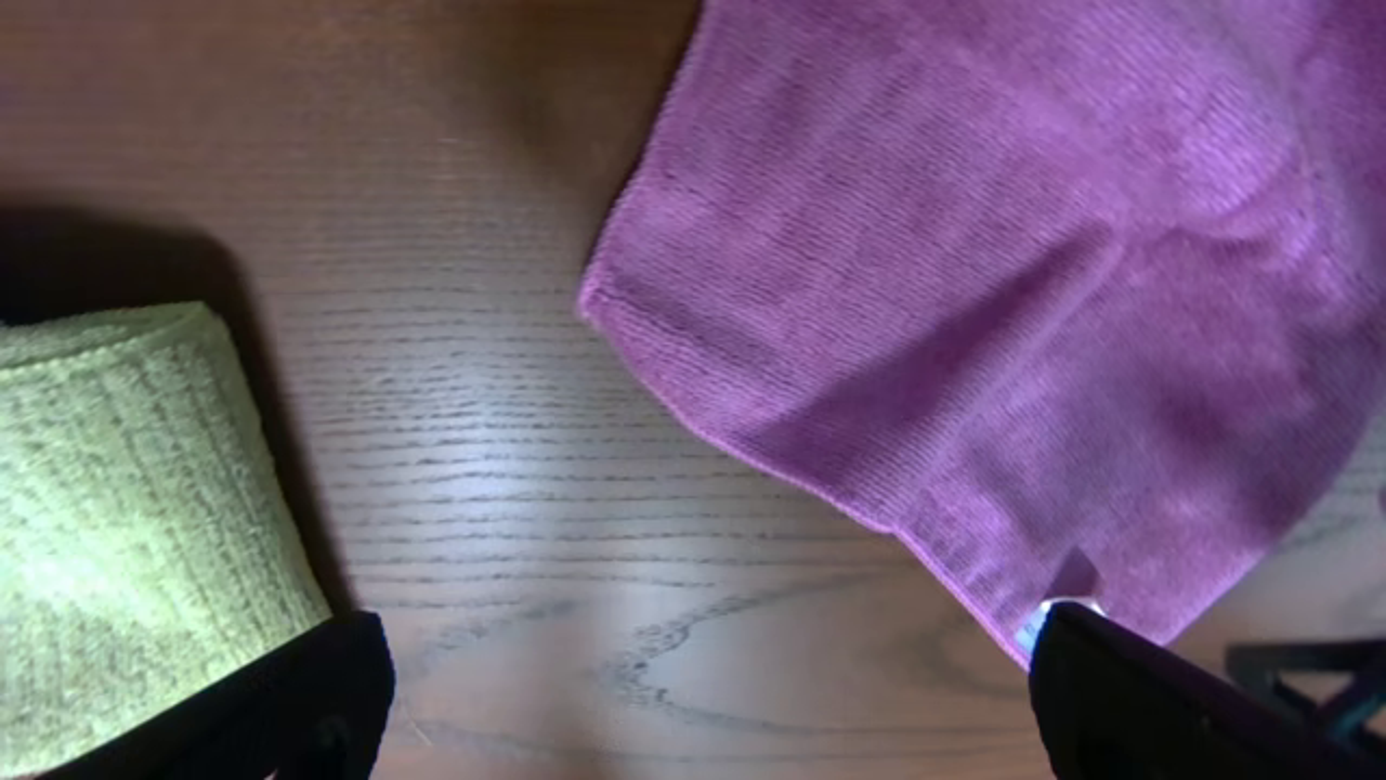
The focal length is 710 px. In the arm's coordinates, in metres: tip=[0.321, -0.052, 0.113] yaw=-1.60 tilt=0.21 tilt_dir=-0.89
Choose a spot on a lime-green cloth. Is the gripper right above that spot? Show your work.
Lime-green cloth: pixel (157, 577)
Where the gripper would land: (631, 373)
Offset right in the image ≈ -0.122 m
Offset up in the image ≈ -0.038 m
Image right, in the arm's axes = (cos(yaw), sin(yaw)) = (cos(-1.60), sin(-1.60)) = (-0.029, -1.000)
Image up, in the arm's axes = (-sin(yaw), cos(yaw)) = (1.000, -0.029)
Move = offset right × image right + offset up × image up = -0.122 × (-0.029, -1.000) + (-0.038) × (1.000, -0.029) = (-0.034, 0.123) m
Goal = tip + move = (0.321, -0.052) + (-0.034, 0.123) = (0.287, 0.071) m
Length of the move = √((-0.034)² + 0.123²) = 0.128 m
Lined up (within 0.02 m)? 0.128 ≥ 0.02, so no
